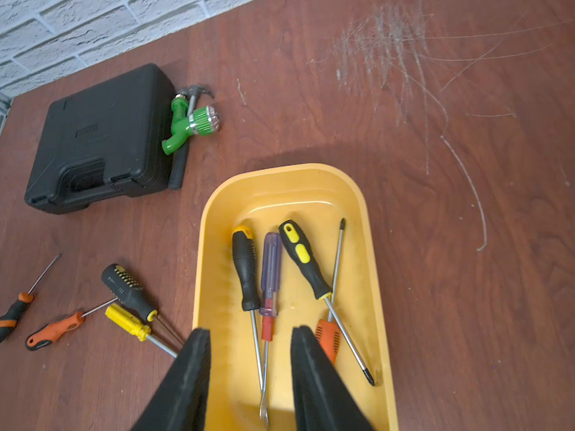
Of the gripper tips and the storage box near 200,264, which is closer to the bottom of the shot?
The gripper tips
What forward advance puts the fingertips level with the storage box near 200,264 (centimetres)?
Around 15.3 centimetres
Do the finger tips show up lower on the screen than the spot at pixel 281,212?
Yes
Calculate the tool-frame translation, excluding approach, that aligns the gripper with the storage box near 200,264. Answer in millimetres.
Left 54 millimetres, down 101 millimetres
